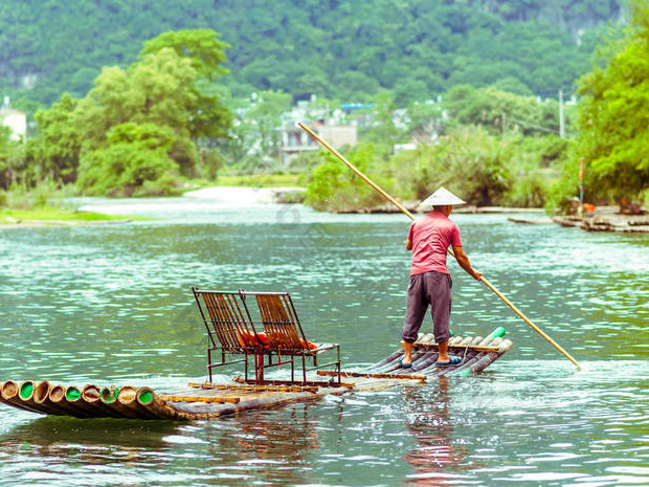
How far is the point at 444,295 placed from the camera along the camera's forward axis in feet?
46.1

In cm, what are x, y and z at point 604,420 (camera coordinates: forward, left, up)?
(1173, -276, -175)

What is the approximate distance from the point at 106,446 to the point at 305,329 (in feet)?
29.9

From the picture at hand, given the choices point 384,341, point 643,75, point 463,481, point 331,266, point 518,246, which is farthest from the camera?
point 643,75

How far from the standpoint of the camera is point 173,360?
16.5 meters

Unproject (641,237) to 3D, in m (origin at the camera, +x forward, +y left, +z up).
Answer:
(45.95, -12.24, 0.24)

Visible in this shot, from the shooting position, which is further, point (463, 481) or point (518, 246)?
point (518, 246)

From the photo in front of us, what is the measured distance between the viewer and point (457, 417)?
1185 cm

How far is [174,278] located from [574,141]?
35.8 meters

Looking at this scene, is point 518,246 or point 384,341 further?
point 518,246

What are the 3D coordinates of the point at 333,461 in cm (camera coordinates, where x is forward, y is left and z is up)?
(1011, -8, -185)

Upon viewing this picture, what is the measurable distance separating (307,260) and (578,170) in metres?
28.3

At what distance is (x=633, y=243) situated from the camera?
139ft

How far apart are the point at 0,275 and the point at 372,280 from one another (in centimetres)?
1032

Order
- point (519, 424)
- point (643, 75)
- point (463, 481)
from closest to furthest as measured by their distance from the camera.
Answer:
point (463, 481) → point (519, 424) → point (643, 75)

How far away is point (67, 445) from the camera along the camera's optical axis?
10.8 metres

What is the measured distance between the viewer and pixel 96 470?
9.79m

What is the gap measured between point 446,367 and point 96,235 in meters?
43.2

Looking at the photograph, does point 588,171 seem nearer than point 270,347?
No

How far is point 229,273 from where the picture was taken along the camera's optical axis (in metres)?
31.3

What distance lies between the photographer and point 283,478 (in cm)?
950

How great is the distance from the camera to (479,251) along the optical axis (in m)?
39.9

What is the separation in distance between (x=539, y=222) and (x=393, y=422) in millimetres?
50394
